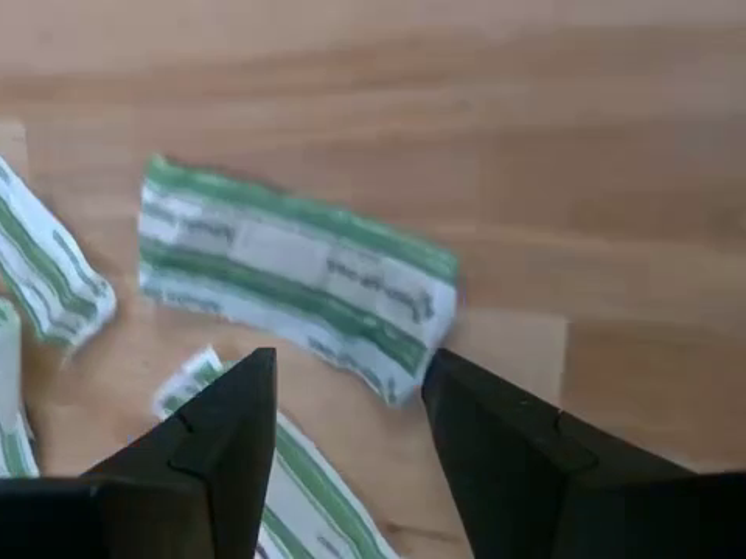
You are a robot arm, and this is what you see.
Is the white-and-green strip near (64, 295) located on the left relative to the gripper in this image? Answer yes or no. yes
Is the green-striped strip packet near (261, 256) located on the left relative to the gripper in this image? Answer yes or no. yes
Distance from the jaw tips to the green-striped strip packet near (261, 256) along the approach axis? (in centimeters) 1.3 centimeters
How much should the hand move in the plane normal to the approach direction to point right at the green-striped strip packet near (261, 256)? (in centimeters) left by 2.1 centimeters / up by 2.0 centimeters
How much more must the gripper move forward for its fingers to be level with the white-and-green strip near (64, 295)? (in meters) 0.033 meters
